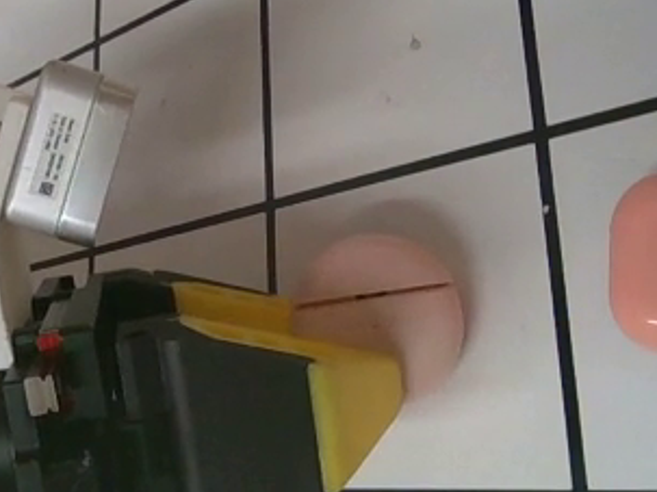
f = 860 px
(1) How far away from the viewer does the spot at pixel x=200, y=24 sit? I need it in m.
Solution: Around 0.347 m
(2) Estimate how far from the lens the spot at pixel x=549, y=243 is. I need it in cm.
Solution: Around 24.7 cm
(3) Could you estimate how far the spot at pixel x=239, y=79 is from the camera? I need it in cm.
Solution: Around 32.9 cm
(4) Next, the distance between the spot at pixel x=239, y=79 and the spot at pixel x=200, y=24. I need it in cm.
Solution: Around 3.7 cm
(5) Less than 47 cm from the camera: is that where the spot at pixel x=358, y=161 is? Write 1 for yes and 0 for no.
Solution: 1
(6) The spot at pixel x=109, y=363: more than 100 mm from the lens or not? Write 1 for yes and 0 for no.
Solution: 1
